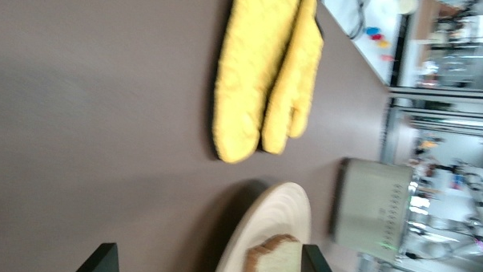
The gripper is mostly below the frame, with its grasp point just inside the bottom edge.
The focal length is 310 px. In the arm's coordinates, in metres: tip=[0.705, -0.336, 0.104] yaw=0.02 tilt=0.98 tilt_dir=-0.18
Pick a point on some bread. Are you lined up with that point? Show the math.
Bread: pixel (271, 263)
Where the gripper would land if lowered vertically: (89, 210)
Offset right in the picture: about 0.205 m
Offset up in the picture: about -0.148 m
Picture right, in the arm's axes = (cos(yaw), sin(yaw)) = (cos(0.02), sin(0.02)) = (1.000, 0.020)
Picture up, in the arm's axes = (-sin(yaw), cos(yaw)) = (-0.020, 1.000)
Move = offset right * picture right + offset up * picture up = 0.205 * (1.000, 0.020) + (-0.148) * (-0.020, 1.000) = (0.208, -0.144) m
Goal = tip + move = (0.705, -0.336) + (0.208, -0.144) = (0.913, -0.480) m
Length of the move = sqrt(0.208^2 + (-0.144)^2) = 0.253 m
Lined up (within 0.02 m)? 0.253 >= 0.02, so no
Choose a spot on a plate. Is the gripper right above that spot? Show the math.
Plate: pixel (280, 211)
Where the gripper would land if lowered vertically: (89, 210)
Offset right in the picture: about 0.247 m
Offset up in the picture: about -0.094 m
Picture right, in the arm's axes = (cos(yaw), sin(yaw)) = (cos(0.02), sin(0.02)) = (1.000, 0.020)
Picture up, in the arm's axes = (-sin(yaw), cos(yaw)) = (-0.020, 1.000)
Move = offset right * picture right + offset up * picture up = 0.247 * (1.000, 0.020) + (-0.094) * (-0.020, 1.000) = (0.249, -0.089) m
Goal = tip + move = (0.705, -0.336) + (0.249, -0.089) = (0.954, -0.425) m
Length of the move = sqrt(0.249^2 + (-0.089)^2) = 0.264 m
Lined up (within 0.02 m)? 0.264 >= 0.02, so no
